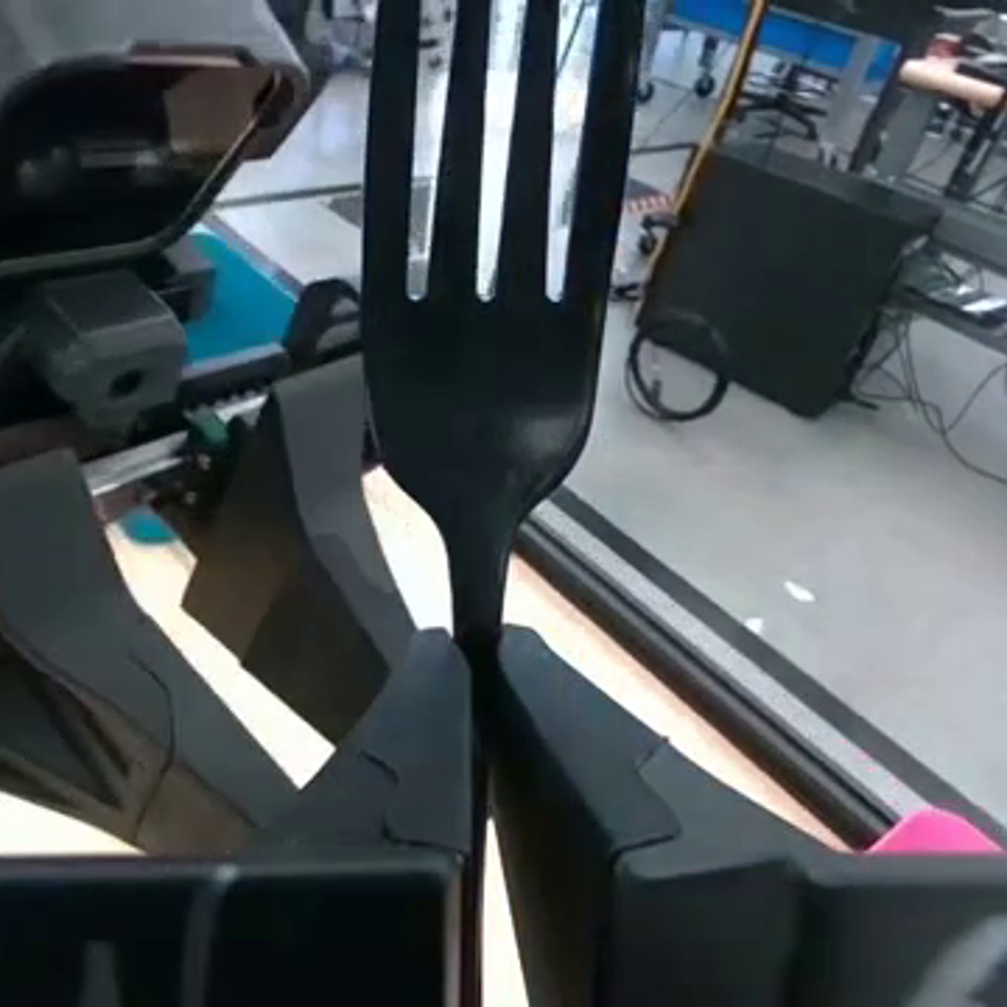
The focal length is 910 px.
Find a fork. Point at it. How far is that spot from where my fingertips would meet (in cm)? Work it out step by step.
Where the fingertips would meet: at (485, 663), depth ≈ 10.9 cm
Fork: at (476, 362), depth ≈ 10.0 cm
Ahead = object depth − fingertip depth = 10.0 − 10.9 = -0.9 cm
Right of the fingertips ≈ -0.2 cm
Down from the fingertips ≈ -3.5 cm
Distance = √(ahead² + right² + down²) = √((-0.9)² + (-0.2)² + (-3.5)²) = 3.6 cm
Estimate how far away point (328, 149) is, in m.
3.585
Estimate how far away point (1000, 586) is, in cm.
201.4
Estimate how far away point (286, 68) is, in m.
0.133
